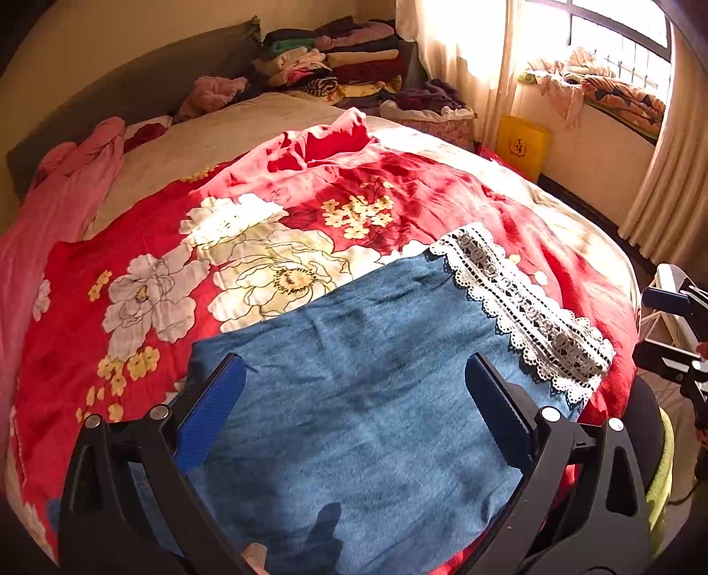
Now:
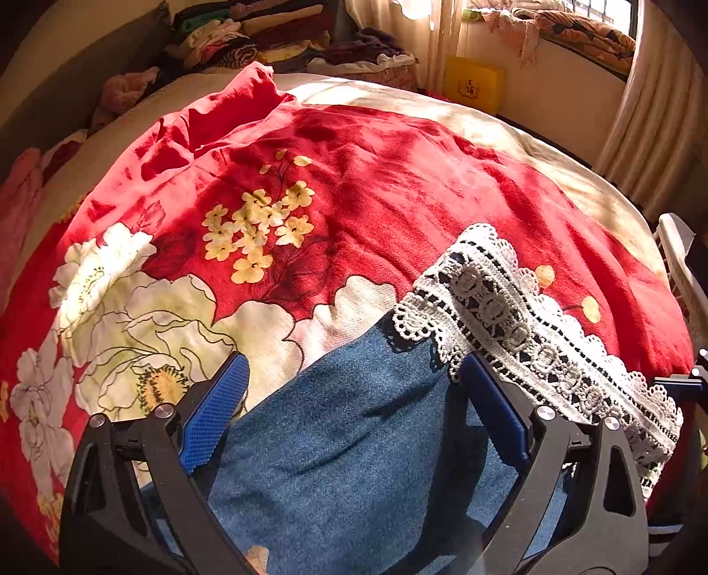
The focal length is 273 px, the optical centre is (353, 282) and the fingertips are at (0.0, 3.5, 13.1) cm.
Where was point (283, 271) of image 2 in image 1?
[375, 235]
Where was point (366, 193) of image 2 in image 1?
[423, 206]
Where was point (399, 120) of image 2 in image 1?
[448, 170]
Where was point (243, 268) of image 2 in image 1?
[351, 232]
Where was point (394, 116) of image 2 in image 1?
[445, 167]
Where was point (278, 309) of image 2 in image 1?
[372, 250]
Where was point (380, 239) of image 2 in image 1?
[428, 227]
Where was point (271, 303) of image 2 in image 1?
[368, 248]
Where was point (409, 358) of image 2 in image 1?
[434, 262]
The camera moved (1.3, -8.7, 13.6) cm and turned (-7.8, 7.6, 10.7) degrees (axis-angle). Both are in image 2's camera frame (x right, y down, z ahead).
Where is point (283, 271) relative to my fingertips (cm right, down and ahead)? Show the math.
In image 1: (375, 235)
Lens distortion: small
Without the rotation = (375, 235) rotated by (7.8, -7.6, -10.7) degrees = (326, 196)
Shift in y = 196 - 271 = -75 px
Pixels from centre = 196 - 282 = -86 px
Depth = (focal length * move down - pixels from centre * move ahead) / shift = (273 * (-8.7) - (-86) * 13.6) / (-75) = (-2375.1 - (-1169.6)) / (-75) = -1205.5 / (-75) = 16.1 cm
Right of the camera = (x - centre x) * depth / focal length = (283 - 353) * 16.1 / 273 = -4.1 cm
Down from the camera = (y - centre y) * depth / focal length = (271 - 282) * 16.1 / 273 = -0.6 cm
Offset = (right, down, depth) - fingertips = (-4.1, -0.6, 16.1) - (0.0, 3.5, 13.1) = (-4.1, -4.1, 3.0) cm
If I closed now, would that point be between the fingertips? no
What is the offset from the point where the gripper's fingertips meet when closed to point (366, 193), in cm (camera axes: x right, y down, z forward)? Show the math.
In image 1: (423, 206)
Lens distortion: too large to triangulate
Depth ~ 17.0 cm
Right of the camera ~ 0.8 cm
Down from the camera ~ -5.7 cm
Offset = (right, down, depth) - fingertips = (0.8, -5.7, 17.0) - (0.0, 3.5, 13.1) = (0.8, -9.2, 3.9) cm
If I closed now, would that point be between the fingertips? no
